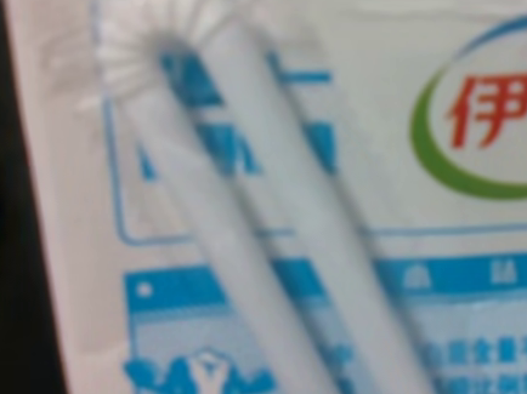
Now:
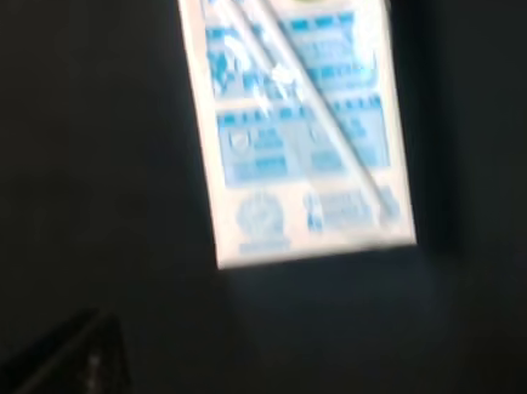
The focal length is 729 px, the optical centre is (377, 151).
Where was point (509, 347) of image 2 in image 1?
out of view
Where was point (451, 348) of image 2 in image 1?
out of view
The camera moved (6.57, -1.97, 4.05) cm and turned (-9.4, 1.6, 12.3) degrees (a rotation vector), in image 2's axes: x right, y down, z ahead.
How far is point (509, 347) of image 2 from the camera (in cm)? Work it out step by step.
Match in image 1: out of view, so can't triangulate
Depth ≈ 28.4 cm
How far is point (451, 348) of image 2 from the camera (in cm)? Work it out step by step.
Match in image 1: out of view, so can't triangulate
Depth ≈ 28.2 cm
